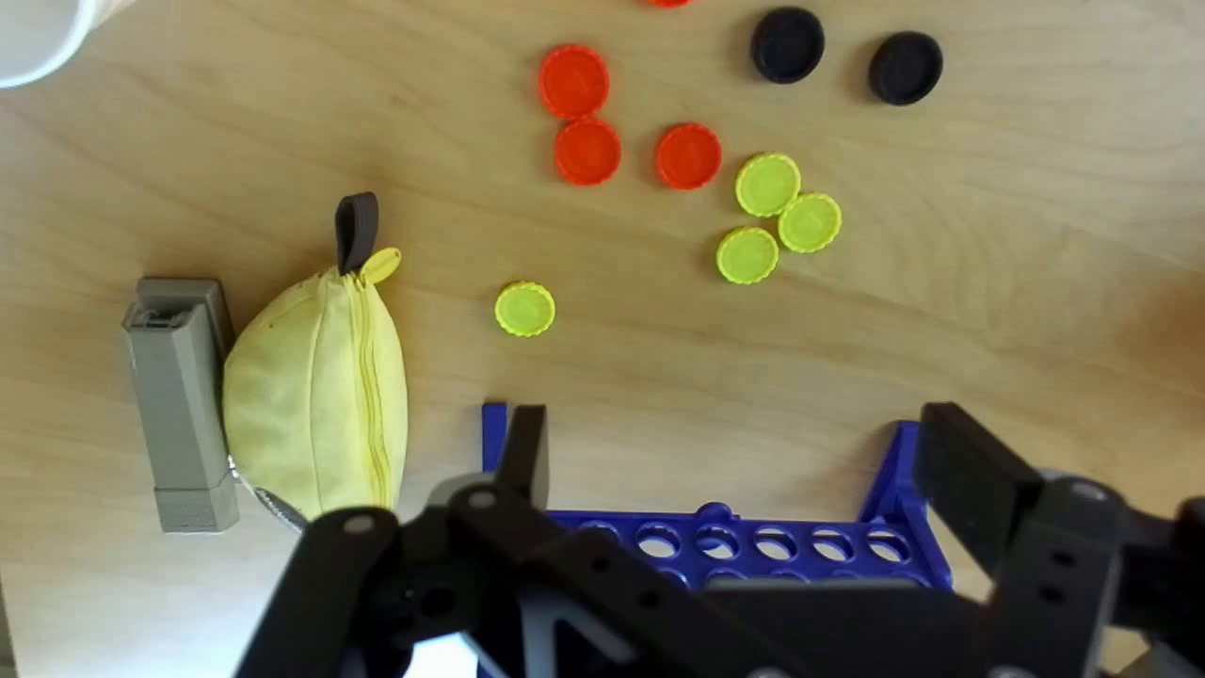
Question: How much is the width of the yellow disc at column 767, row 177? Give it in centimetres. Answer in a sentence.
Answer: To grasp the yellow disc at column 767, row 177, the gripper must open about 3.2 cm.

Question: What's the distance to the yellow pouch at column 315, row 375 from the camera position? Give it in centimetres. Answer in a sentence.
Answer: The z-distance from the camera to the yellow pouch at column 315, row 375 is 34.5 cm.

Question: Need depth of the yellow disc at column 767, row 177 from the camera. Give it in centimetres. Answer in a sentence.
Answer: The depth of the yellow disc at column 767, row 177 is 33.7 cm.

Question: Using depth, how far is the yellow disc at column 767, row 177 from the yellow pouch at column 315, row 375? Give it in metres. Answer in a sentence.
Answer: The estimated distance from the yellow pouch at column 315, row 375 to the yellow disc at column 767, row 177 is 0.244 m.

